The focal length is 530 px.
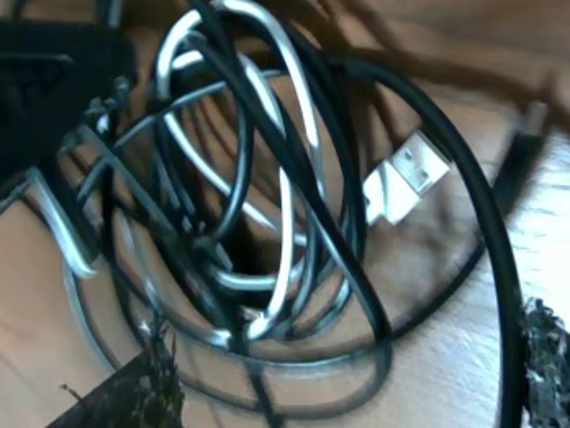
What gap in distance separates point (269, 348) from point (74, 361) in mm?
213

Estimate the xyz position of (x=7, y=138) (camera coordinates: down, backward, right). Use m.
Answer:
(-0.019, -0.138, -0.068)

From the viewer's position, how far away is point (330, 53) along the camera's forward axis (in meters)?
0.14

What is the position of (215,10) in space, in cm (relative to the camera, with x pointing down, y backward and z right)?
(-5.5, -14.4, -1.9)

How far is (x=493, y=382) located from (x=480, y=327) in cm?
1.8

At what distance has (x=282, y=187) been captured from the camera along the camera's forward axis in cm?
14.5

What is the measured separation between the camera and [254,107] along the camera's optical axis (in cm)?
13.7

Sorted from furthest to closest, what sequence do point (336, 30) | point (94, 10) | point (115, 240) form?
point (115, 240)
point (94, 10)
point (336, 30)

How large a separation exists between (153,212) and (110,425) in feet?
0.39

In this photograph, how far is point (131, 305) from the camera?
27.0cm

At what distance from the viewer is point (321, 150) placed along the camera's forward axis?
14.4cm

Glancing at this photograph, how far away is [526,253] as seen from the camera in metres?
0.12

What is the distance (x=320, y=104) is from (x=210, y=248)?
70mm

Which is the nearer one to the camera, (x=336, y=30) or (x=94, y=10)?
(x=336, y=30)

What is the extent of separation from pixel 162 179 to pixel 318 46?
0.08m

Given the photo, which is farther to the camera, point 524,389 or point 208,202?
point 208,202

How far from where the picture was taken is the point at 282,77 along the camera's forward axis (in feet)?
0.50

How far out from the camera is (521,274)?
12.8cm

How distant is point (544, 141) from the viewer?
0.11 metres

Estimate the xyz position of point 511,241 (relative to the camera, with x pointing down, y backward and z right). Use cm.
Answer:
(0.7, -12.6, 5.6)

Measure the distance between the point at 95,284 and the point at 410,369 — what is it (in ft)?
0.63

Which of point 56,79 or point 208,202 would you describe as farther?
point 208,202

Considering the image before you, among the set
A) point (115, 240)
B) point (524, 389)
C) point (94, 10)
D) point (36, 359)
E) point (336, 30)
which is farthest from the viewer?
point (36, 359)
